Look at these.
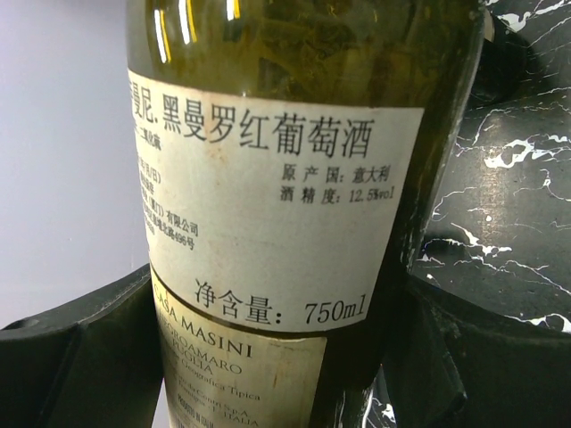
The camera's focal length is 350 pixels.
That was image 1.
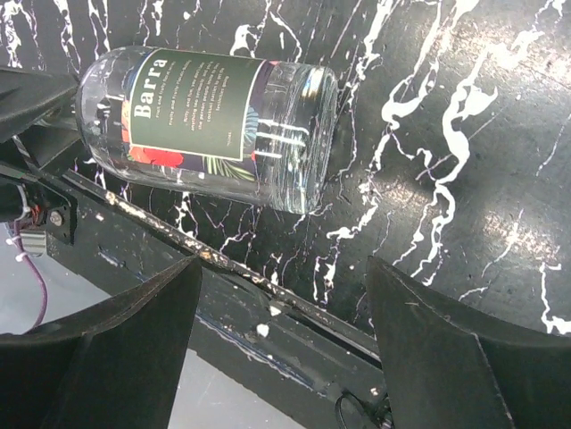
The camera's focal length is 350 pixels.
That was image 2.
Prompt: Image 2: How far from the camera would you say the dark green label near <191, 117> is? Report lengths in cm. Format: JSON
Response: {"result_cm": 18.9}

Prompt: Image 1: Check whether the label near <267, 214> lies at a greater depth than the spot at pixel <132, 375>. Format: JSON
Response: {"result": false}

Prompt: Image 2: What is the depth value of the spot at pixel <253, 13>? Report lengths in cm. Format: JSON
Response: {"result_cm": 26.3}

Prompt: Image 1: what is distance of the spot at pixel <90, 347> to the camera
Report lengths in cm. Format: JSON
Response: {"result_cm": 7.4}

